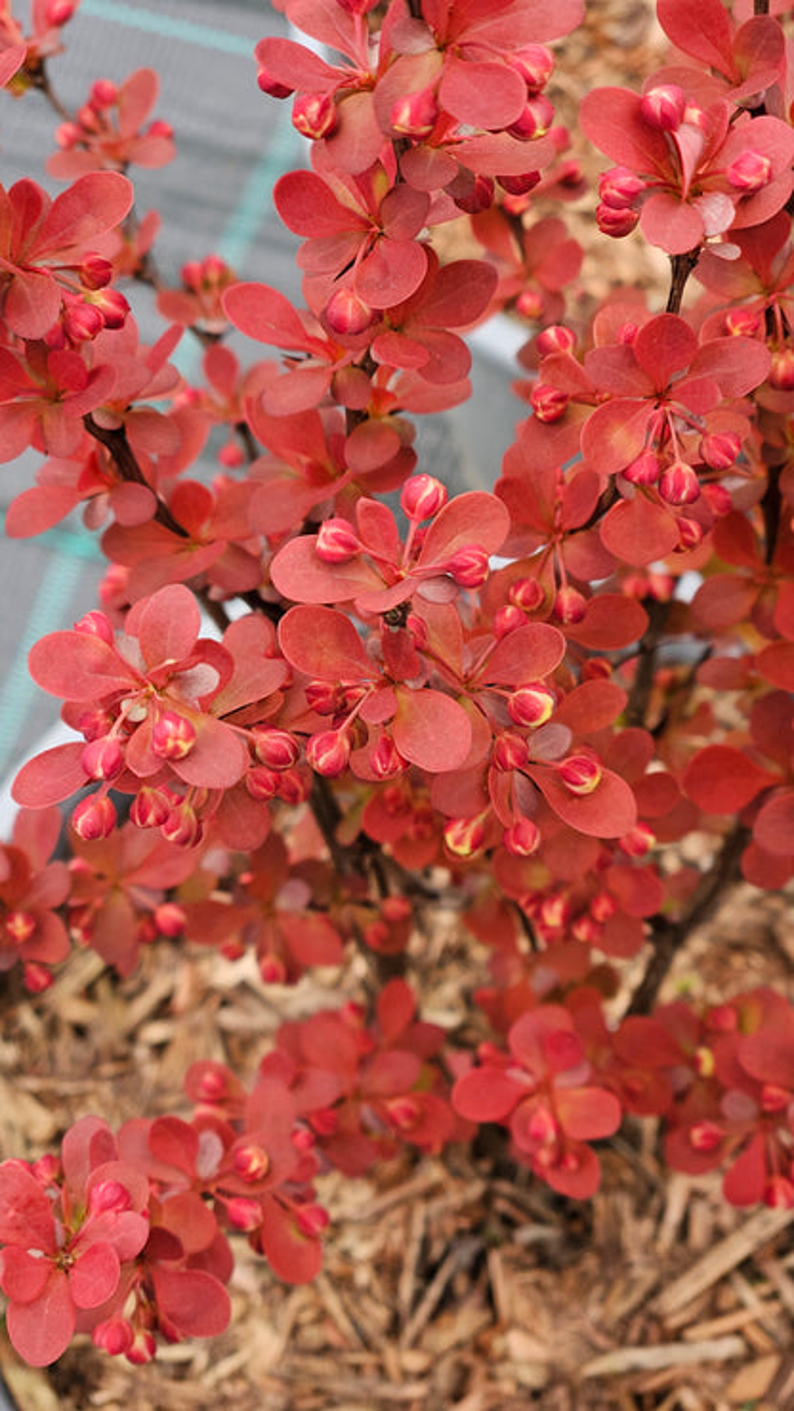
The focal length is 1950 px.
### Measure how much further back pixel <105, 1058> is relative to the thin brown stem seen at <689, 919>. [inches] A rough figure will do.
4

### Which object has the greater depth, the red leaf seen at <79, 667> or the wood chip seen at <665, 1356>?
wood chip

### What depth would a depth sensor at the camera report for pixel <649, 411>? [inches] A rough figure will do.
14

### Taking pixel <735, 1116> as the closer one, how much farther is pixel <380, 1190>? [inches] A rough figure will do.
4

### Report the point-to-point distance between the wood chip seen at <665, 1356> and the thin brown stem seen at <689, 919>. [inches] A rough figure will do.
5

